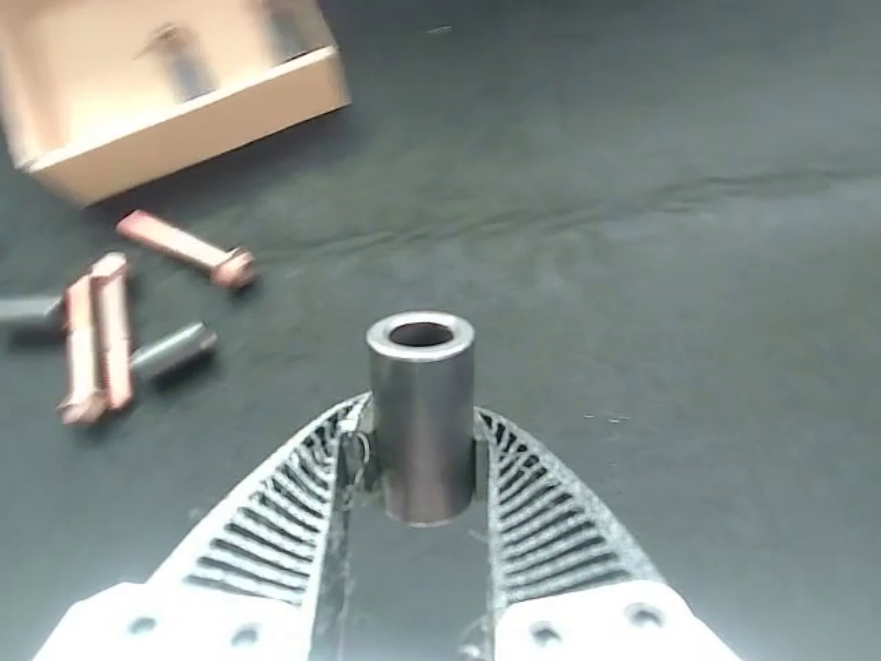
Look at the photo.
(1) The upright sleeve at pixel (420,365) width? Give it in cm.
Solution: 2.0 centimeters.
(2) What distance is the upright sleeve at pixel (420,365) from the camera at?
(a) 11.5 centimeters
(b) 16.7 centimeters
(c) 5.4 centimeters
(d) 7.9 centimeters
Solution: a
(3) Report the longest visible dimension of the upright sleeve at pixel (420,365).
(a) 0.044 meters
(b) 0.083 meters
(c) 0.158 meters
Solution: a
